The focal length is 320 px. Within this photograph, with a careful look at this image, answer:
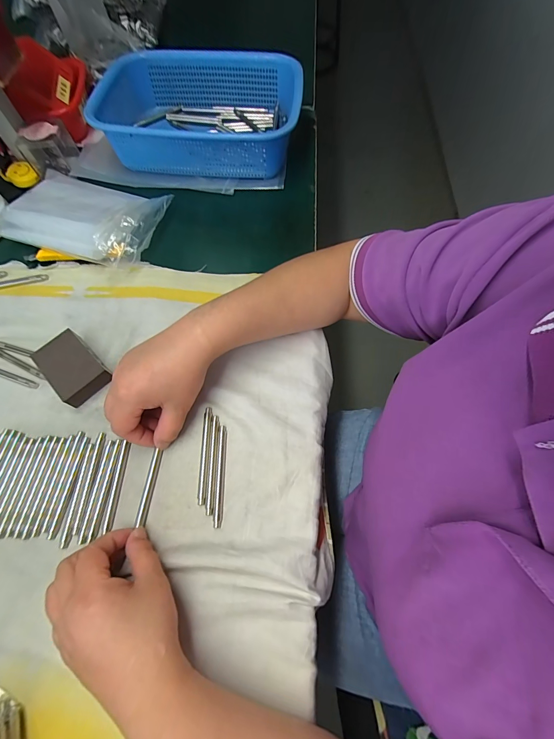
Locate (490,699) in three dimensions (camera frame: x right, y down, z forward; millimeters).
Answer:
(113, 175, 171)

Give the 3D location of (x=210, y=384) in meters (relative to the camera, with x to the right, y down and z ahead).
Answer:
(-0.072, 0.016, 0.352)

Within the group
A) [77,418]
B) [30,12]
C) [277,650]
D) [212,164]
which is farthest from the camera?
[30,12]

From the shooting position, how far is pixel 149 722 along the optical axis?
0.20 m

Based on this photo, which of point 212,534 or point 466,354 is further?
point 212,534

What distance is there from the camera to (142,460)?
0.32 meters

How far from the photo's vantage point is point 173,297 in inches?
15.85

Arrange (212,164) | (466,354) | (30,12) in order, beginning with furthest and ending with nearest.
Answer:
(30,12) → (212,164) → (466,354)

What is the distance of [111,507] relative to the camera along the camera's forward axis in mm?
304

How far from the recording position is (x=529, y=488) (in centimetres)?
16.9

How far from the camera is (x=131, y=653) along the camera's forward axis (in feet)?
0.69

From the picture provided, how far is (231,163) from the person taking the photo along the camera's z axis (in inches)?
18.50

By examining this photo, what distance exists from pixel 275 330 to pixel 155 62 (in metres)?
0.54

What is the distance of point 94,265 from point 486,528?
494 mm

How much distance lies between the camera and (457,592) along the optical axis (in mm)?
200

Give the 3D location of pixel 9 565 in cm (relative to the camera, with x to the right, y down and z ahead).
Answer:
(-24.2, 17.7, 29.1)

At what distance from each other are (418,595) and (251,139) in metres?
0.51

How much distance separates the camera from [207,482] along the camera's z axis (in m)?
0.31

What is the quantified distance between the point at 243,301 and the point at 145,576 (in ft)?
0.79

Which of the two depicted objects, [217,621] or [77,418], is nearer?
[217,621]

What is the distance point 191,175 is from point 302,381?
1.230ft

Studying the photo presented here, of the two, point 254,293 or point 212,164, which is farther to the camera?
point 212,164

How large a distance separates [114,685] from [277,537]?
5.61 inches
